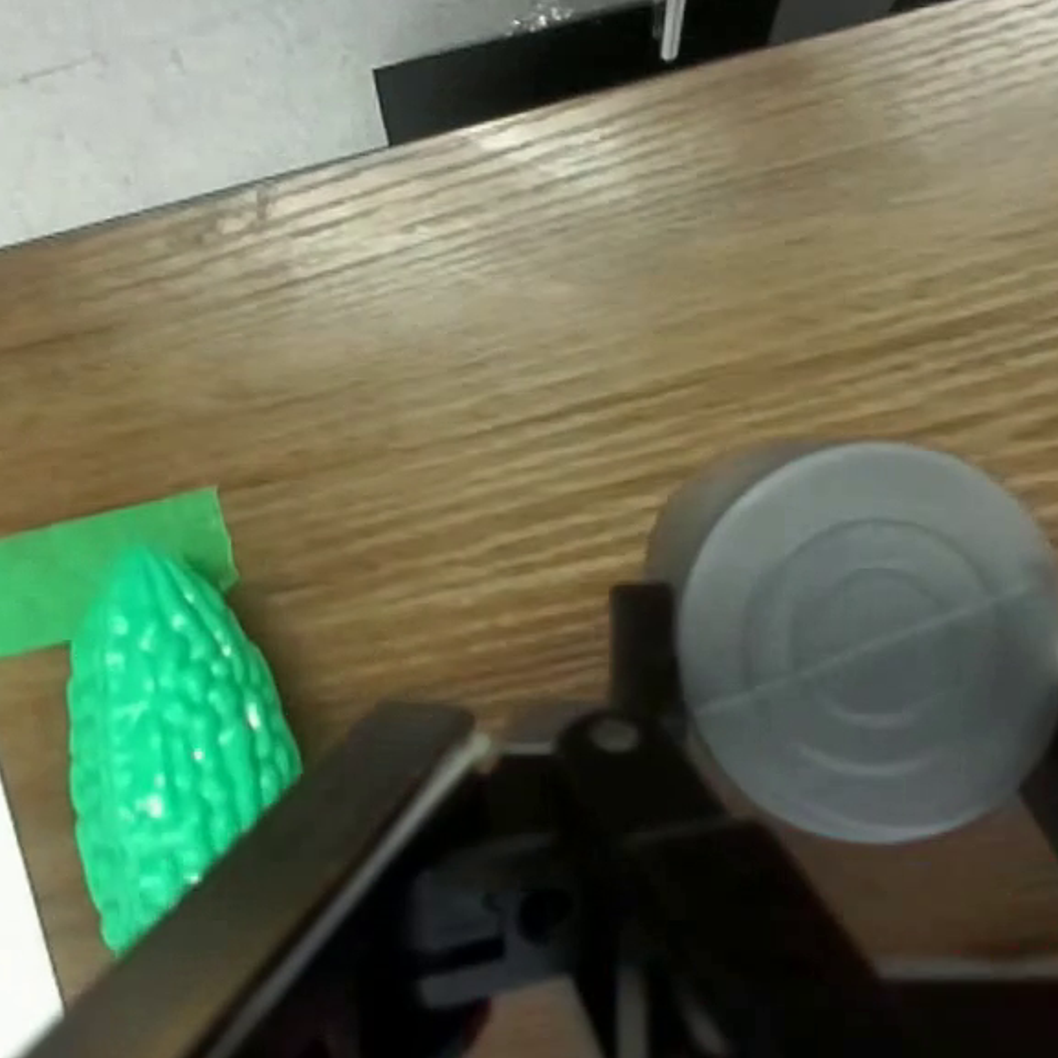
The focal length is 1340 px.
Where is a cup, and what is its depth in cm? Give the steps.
Pixel: (877, 635)
Edges: (825, 444), (922, 838)
Apparent size = sqrt((922 - 825)**2 + (838 - 444)**2) = 406 px
True size ~ 4.4 cm
Depth = focal length * true size / apparent size = 1340 * 4.4 / 406 = 14.5 cm
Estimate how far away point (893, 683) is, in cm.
14.5
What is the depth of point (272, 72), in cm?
95.9
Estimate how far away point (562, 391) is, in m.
0.28
